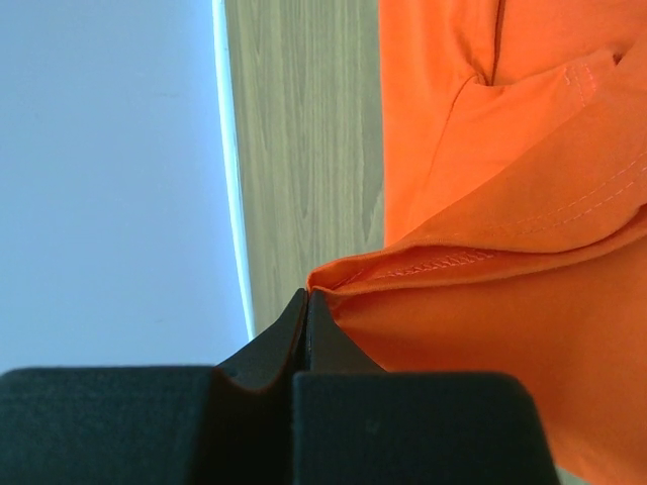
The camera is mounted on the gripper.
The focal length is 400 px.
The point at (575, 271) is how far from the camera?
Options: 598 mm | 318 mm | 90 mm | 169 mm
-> 169 mm
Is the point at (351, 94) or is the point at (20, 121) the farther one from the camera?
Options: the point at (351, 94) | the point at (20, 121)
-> the point at (20, 121)
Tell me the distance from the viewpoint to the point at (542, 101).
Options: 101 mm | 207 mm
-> 207 mm
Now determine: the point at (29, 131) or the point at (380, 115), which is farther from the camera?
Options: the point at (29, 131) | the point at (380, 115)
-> the point at (29, 131)
